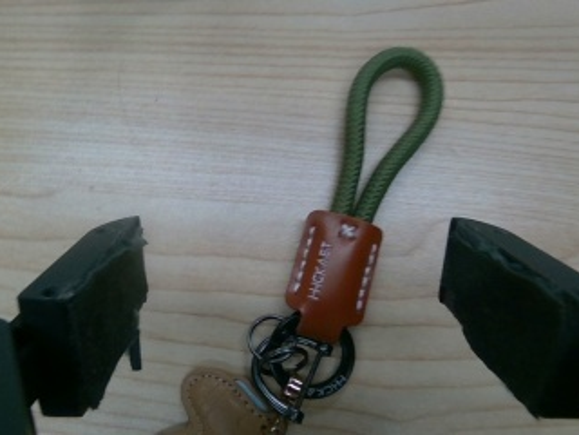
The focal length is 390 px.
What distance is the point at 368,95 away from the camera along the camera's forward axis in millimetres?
137

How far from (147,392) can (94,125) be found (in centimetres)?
9.5

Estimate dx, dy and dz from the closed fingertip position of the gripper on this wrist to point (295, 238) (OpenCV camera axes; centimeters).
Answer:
(0.1, 0.1, 2.3)

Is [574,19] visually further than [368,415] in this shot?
Yes

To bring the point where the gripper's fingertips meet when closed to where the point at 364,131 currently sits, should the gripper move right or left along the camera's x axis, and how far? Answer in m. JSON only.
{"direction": "right", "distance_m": 0.025}

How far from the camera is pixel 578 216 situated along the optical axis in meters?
0.14

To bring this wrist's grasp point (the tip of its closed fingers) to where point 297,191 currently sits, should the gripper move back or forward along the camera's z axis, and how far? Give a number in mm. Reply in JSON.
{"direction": "forward", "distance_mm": 25}

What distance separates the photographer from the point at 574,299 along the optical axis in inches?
2.51

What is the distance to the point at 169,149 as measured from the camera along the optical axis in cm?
13.8

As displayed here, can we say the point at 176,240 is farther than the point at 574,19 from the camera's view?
No

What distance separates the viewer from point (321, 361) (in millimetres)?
129

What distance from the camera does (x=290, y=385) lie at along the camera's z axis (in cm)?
12.4

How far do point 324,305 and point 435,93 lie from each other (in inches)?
3.22

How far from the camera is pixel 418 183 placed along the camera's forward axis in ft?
0.46

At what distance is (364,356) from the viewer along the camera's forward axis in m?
0.13

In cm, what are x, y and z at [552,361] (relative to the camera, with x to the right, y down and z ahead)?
(4.3, 2.4, 6.7)

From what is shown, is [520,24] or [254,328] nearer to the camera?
[254,328]

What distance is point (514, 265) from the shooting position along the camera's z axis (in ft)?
0.25

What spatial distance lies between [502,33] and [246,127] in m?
0.10

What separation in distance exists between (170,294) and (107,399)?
40mm

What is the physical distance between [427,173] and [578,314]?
84mm

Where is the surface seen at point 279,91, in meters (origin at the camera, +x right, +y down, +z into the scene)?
(-0.004, -0.046, 0.143)

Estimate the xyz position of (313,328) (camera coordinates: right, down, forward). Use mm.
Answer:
(7, 35, 123)

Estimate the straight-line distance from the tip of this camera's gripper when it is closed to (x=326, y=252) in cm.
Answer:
1.7

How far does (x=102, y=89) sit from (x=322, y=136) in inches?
3.26
